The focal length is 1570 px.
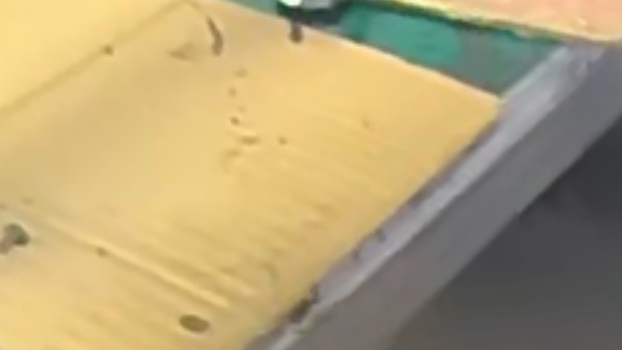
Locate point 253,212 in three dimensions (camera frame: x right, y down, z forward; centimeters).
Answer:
(-1.7, 1.1, 47.3)

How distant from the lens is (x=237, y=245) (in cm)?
46.2

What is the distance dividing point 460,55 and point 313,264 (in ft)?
0.464

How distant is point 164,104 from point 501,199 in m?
0.119

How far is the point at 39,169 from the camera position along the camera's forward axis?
0.492 metres

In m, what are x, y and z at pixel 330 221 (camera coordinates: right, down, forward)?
(0.006, 0.014, 0.477)

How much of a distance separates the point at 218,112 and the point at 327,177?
0.053 m

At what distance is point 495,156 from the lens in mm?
518

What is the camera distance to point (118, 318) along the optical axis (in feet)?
1.412

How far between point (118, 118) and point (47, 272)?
0.301 ft

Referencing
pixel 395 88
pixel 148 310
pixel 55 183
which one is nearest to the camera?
pixel 148 310

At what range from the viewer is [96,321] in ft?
1.401

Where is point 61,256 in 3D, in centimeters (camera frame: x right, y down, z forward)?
(-7.3, 2.4, 45.9)

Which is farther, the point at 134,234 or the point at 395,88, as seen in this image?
the point at 395,88

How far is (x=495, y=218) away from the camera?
54.5 cm

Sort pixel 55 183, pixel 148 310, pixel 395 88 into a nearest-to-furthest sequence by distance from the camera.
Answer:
pixel 148 310, pixel 55 183, pixel 395 88

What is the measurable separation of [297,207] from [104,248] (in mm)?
61

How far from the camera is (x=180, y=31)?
589 millimetres

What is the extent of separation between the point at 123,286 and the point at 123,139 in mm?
79

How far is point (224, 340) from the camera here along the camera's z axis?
0.433 m

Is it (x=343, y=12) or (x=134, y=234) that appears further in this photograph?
(x=343, y=12)

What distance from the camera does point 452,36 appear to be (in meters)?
0.582
